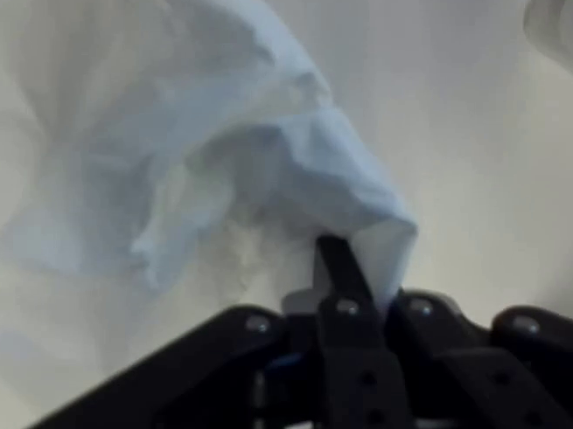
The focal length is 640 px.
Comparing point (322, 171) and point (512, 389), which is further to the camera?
point (322, 171)

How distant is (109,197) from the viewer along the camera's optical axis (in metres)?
0.15

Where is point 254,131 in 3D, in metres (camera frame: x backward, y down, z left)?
(-0.148, -0.019, 0.008)

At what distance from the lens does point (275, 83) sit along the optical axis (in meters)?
0.14

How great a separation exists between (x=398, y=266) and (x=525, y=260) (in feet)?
0.49

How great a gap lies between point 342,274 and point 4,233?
7.7cm

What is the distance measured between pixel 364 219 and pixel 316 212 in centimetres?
1.2

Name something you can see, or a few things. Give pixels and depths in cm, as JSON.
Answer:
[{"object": "tissue", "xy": [38, 109], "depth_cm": 12.8}]

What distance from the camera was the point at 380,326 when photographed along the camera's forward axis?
124 mm

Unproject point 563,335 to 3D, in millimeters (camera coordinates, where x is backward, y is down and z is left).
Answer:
(-121, 22, -50)

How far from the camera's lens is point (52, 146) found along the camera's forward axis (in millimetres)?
134

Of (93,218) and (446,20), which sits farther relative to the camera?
(446,20)

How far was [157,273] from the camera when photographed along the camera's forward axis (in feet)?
0.54

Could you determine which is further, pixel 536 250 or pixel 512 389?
pixel 536 250

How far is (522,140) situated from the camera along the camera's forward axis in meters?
0.23

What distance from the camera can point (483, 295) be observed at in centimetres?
28.2

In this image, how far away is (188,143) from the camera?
0.476 ft

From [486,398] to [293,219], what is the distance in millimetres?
75
